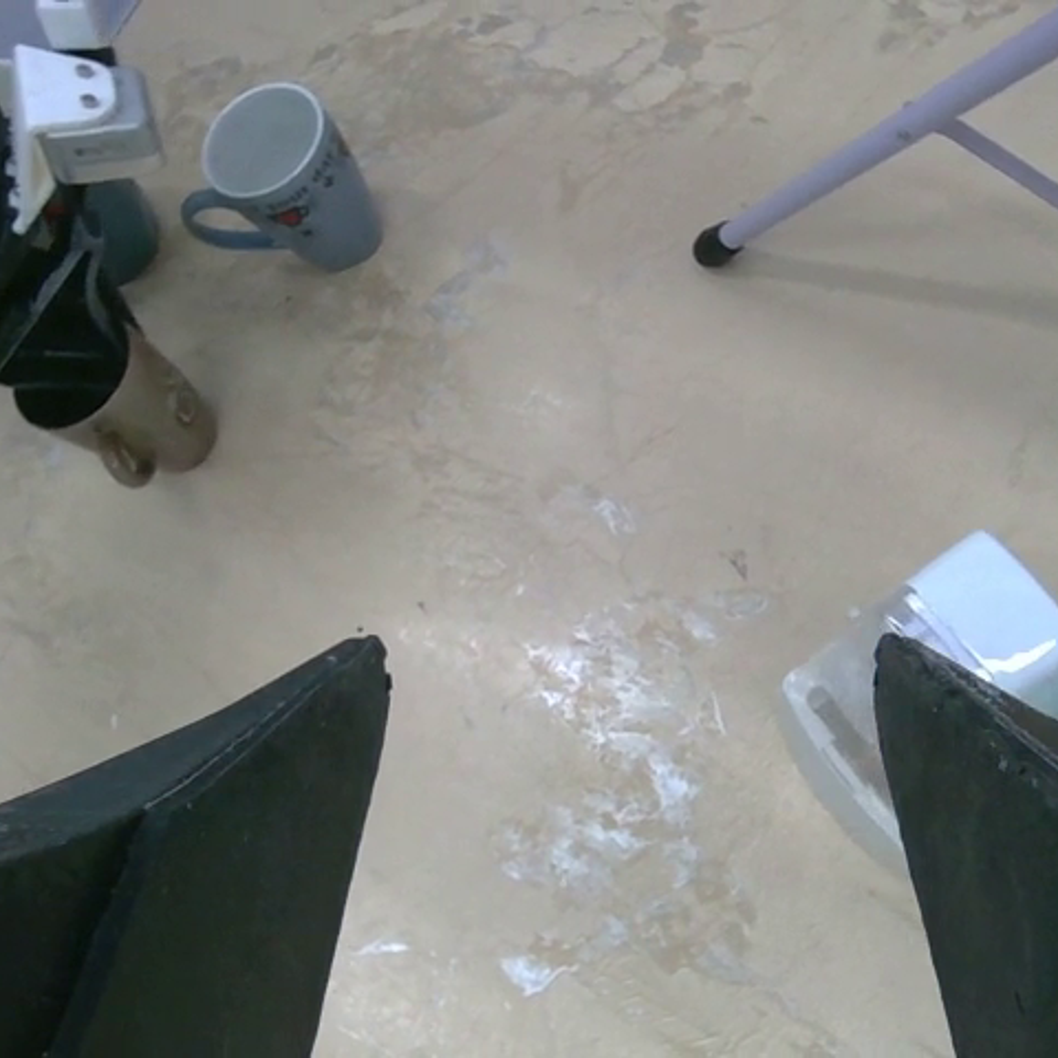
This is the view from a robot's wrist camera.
the mug near (x=281, y=170) aperture needed	8.2 centimetres
estimated depth of the mug near (x=281, y=170)	48.6 centimetres
